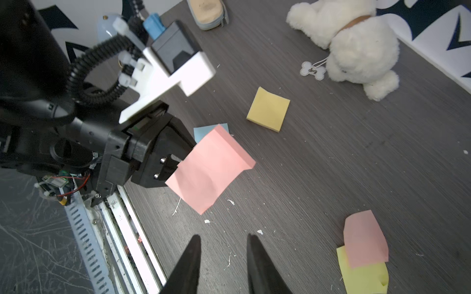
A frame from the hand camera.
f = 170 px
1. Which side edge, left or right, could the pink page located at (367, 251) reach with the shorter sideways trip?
right
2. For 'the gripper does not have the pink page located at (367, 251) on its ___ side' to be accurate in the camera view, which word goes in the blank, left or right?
left
